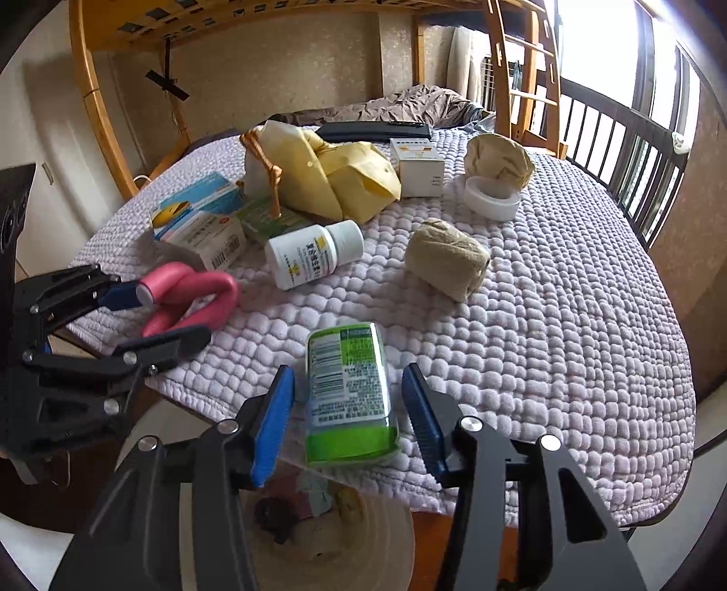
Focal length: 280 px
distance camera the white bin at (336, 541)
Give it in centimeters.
29.4 cm.
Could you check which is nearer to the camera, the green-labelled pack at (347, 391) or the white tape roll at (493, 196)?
The green-labelled pack.
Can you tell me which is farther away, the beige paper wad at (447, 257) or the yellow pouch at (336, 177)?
The yellow pouch.
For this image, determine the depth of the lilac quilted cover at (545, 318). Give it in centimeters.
13.6 cm.
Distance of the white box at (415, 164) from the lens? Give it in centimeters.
19.5 cm.
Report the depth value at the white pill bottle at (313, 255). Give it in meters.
0.149 m.
